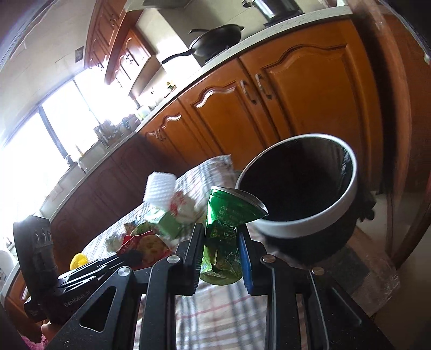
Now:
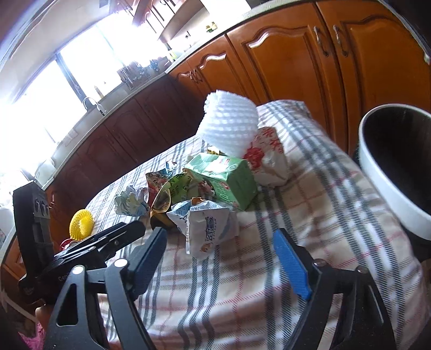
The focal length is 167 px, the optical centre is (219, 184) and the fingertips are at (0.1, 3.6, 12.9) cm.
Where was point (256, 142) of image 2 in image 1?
[173, 200]
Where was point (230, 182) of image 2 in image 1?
[161, 224]
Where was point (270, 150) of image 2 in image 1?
[179, 204]
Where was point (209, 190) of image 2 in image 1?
[157, 230]
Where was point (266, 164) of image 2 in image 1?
[179, 212]
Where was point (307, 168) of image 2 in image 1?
[205, 210]
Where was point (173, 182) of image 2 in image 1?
[139, 228]
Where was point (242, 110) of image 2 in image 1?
[164, 184]
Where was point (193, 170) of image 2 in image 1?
[147, 219]
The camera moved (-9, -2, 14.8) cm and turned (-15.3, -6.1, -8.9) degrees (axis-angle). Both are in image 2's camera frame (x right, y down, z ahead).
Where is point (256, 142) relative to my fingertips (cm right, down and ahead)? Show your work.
Same point in image 1: (173, 200)
Lens distortion: too large to triangulate
Depth ≈ 16.2 cm
Right of the camera ≈ 3.8 cm
Down from the camera ≈ -4.4 cm
From the fingertips = (right, down, depth) − fingertips = (3.8, -4.4, 16.2) − (0.1, 3.6, 12.9) = (3.7, -8.0, 3.3) cm
Between the fingers? no
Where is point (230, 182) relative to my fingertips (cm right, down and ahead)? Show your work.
Same point in image 1: (161, 224)
Lens distortion: too large to triangulate
Depth ≈ 15.7 cm
Right of the camera = (x − centre x) × depth / focal length = (230 − 219) × 15.7 / 167 = 1.0 cm
Down from the camera = (y − centre y) × depth / focal length = (182 − 184) × 15.7 / 167 = -0.2 cm
From the fingertips = (right, down, depth) − fingertips = (1.0, -0.2, 15.7) − (0.1, 3.6, 12.9) = (0.9, -3.8, 2.8) cm
Between the fingers? no
